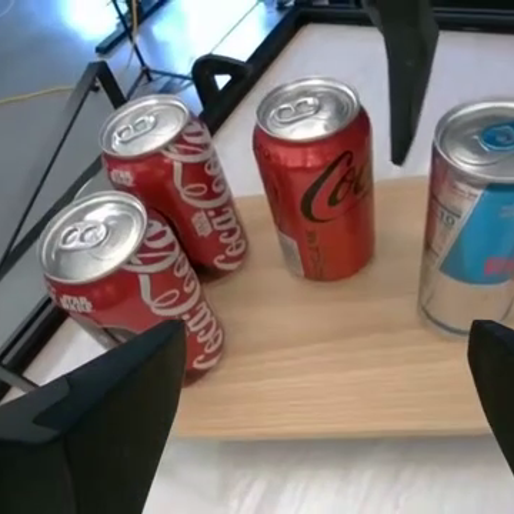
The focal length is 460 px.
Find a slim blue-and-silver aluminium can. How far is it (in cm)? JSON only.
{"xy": [503, 144], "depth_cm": 18.3}
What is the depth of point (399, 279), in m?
0.31
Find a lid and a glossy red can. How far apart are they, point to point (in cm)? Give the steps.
Lid: pixel (310, 107), depth ≈ 24.3 cm
Glossy red can: pixel (160, 157), depth ≈ 25.1 cm
Difference in the image plane ≈ 8.4 cm
Depth difference = 25.1 − 24.3 = 0.8 cm
Total distance = √(difference in the image plane² + depth difference²) = √(8.4² + 0.8²) = 8.4 cm
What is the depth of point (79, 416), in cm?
6.4
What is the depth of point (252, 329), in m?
0.31
